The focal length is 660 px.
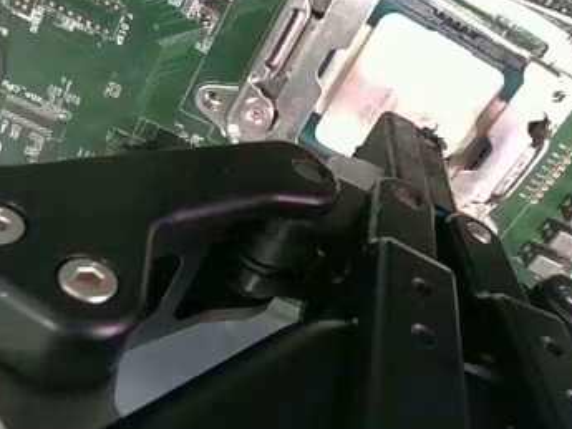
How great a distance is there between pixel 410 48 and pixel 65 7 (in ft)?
0.31

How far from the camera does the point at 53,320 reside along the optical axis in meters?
0.07

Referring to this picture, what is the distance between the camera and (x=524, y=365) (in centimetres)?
8.6

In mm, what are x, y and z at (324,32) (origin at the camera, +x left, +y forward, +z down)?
(-10, 171, -48)

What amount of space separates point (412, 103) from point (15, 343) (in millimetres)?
131

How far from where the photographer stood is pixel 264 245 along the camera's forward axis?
4.23 inches

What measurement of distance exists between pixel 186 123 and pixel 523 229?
0.11 m

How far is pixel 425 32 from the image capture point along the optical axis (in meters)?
0.17

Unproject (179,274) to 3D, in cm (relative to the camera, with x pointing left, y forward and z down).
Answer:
(1.5, 9.7, 0.9)

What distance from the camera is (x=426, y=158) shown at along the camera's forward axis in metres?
0.14

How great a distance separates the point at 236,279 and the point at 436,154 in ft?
0.21

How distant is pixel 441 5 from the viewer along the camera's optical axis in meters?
0.17

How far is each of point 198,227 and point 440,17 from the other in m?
0.11

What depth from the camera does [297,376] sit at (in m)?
0.08

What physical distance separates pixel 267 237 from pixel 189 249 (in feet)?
0.05

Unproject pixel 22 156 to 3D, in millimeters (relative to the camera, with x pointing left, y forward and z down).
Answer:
(80, 209, -18)

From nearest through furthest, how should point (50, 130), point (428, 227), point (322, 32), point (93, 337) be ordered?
point (93, 337) → point (428, 227) → point (322, 32) → point (50, 130)

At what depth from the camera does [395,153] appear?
0.456 feet

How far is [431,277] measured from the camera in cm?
9.4

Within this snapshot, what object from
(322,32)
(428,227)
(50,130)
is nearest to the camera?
(428,227)

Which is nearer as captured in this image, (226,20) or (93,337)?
(93,337)

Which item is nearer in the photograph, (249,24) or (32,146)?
(249,24)
